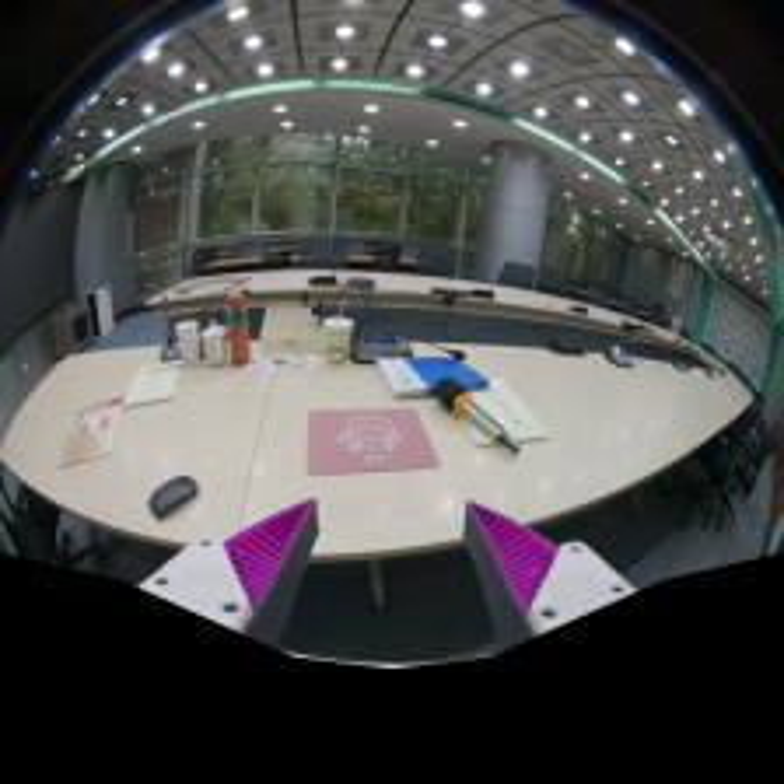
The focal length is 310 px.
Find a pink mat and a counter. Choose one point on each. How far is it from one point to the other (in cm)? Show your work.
Pink mat: at (369, 439), depth ≈ 64.5 cm
Counter: at (299, 393), depth ≈ 77.4 cm
Difference in the image plane ≈ 21.6 cm
Depth difference = 77.4 - 64.5 = 12.9 cm
Total distance = √(difference in the image plane² + depth difference²) = √(21.6² + 12.9²) = 25.2 cm
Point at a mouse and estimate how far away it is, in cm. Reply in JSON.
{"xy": [173, 495], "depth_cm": 40.0}
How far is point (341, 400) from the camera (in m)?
0.77
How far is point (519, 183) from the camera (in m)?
3.36
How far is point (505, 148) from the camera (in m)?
3.22
